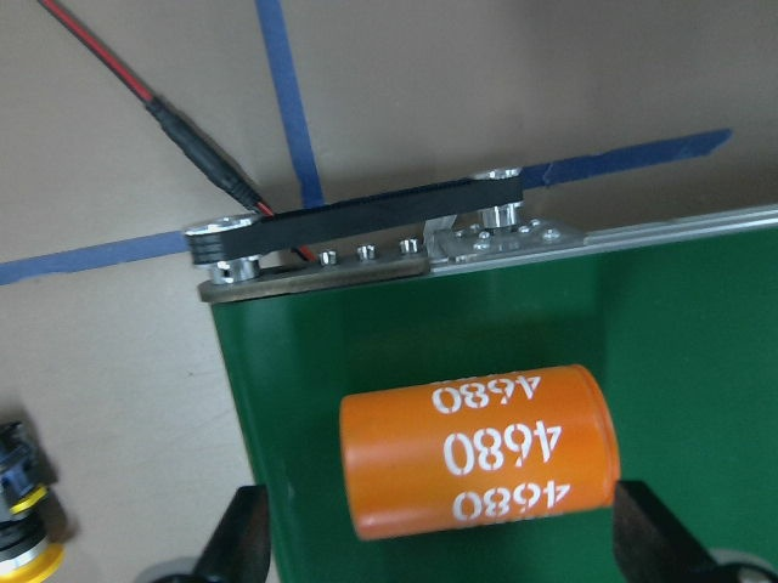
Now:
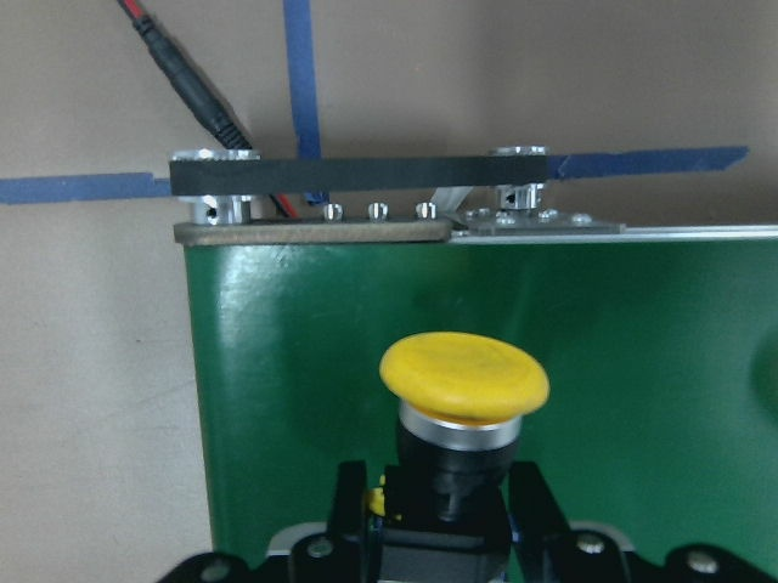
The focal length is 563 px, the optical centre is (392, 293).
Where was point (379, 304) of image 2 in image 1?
[378, 334]
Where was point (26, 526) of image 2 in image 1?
[122, 536]
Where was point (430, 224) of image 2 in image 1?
[410, 260]
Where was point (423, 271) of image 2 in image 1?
[411, 301]
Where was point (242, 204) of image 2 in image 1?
[251, 263]
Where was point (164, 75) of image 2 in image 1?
[179, 146]
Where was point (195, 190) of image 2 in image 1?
[209, 258]
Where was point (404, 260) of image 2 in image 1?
[393, 294]
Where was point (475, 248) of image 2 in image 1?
[453, 276]
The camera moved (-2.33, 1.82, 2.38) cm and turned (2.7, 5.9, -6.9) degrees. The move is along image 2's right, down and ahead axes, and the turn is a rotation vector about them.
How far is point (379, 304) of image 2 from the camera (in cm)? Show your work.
In image 1: (378, 334)
Lens distortion: small
Corrected for the turn = (378, 334) rotated by (-2.7, -5.9, 6.9) degrees = (313, 356)
Shift in x = 313 - 379 = -66 px
Pixels from centre = 313 - 392 = -79 px
Depth = (focal length × move right - pixels from centre × move ahead) / shift = (563 × (-2.33) - (-79) × 2.38) / (-66) = (-1311.79 - (-188.02)) / (-66) = -1123.77 / (-66) = 17.0 cm
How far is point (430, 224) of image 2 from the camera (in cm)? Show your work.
In image 1: (410, 260)
Lens distortion: small
Corrected for the turn = (410, 260) rotated by (-2.7, -5.9, 6.9) degrees = (354, 285)
Shift in x = 354 - 430 = -76 px
Pixels from centre = 354 - 392 = -38 px
Depth = (focal length × move right - pixels from centre × move ahead) / shift = (563 × (-2.33) - (-38) × 2.38) / (-76) = (-1311.79 - (-90.44)) / (-76) = -1221.35 / (-76) = 16.1 cm
